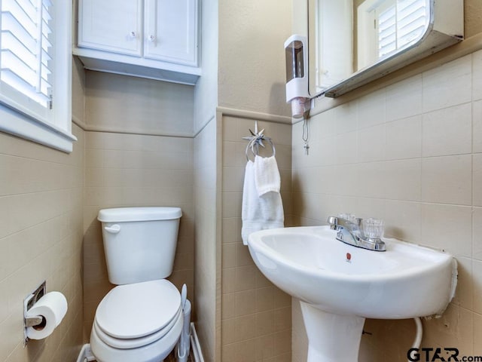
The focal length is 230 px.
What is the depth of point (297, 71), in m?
1.023
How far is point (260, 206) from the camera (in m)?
1.010
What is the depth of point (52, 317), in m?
0.748
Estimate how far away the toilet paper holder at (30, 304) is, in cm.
74.2
